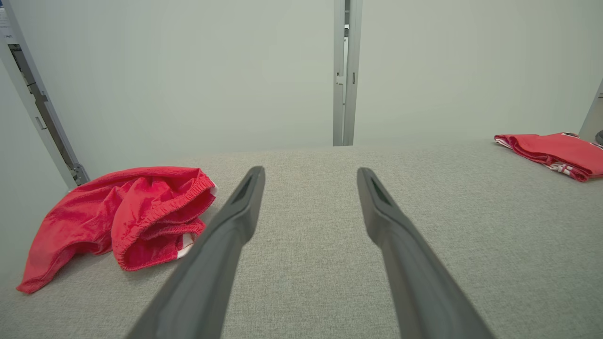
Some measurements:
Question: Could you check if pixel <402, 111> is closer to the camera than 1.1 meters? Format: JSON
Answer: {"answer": true}

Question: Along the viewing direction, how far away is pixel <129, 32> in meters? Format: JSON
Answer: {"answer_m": 0.687}

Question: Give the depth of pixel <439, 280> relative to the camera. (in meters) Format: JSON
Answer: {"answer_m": 0.060}

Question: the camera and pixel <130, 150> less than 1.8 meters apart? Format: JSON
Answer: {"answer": true}

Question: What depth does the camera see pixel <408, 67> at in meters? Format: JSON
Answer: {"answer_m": 0.758}

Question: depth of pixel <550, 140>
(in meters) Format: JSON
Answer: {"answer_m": 0.459}

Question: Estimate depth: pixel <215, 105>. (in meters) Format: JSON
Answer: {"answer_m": 0.797}

